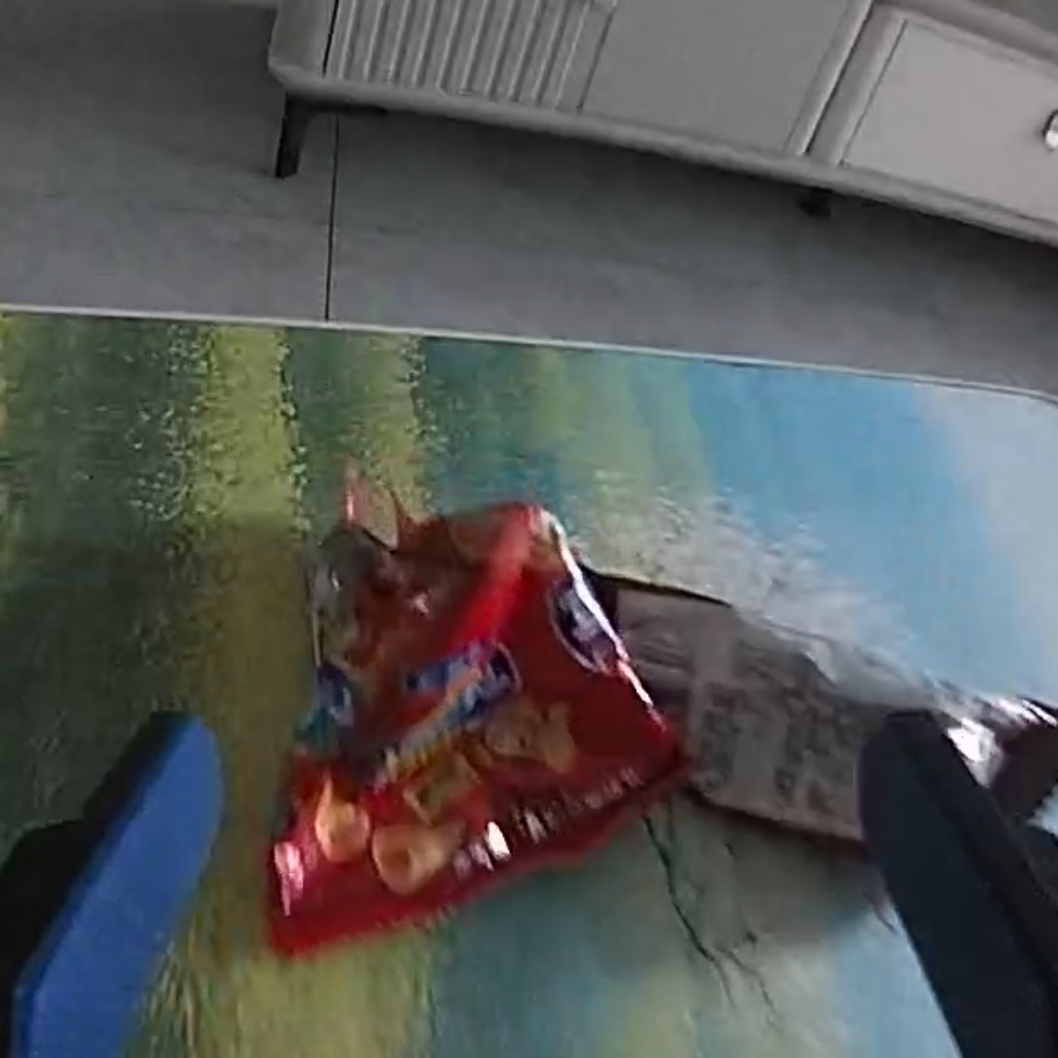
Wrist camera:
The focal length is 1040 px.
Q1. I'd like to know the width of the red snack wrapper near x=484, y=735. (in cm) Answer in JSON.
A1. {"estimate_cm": 6.9}

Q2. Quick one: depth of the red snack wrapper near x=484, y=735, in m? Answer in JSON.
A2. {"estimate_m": 0.186}

